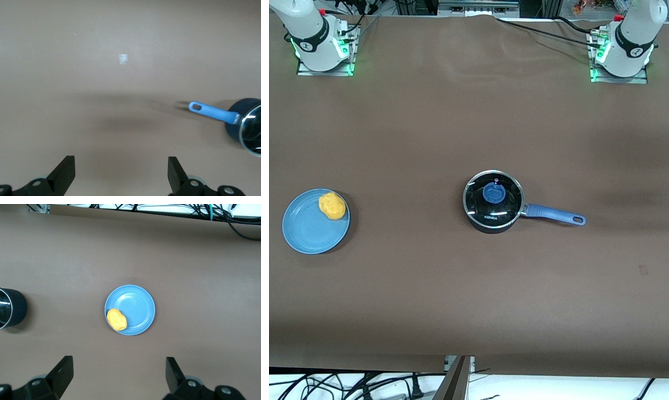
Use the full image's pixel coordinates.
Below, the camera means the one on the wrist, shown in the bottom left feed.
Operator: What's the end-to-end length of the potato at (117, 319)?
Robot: 3.6 inches
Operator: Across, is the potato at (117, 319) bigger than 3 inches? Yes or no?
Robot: no
